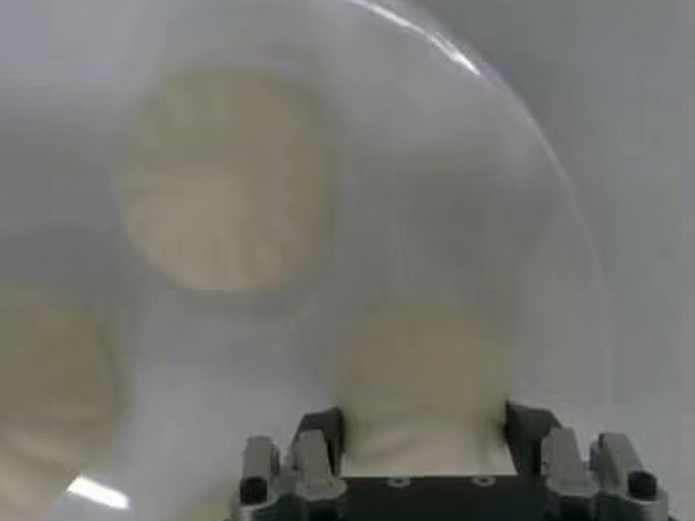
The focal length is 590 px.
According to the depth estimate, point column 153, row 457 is 229 mm from the camera.
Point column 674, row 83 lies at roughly 274 mm from the camera.
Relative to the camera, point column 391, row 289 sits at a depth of 243 mm.
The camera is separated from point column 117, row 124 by 227 mm.
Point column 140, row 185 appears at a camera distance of 229 mm.
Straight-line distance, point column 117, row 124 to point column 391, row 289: 121 mm.
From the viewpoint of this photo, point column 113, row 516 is 226 mm away.
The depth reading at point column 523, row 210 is 240 mm.
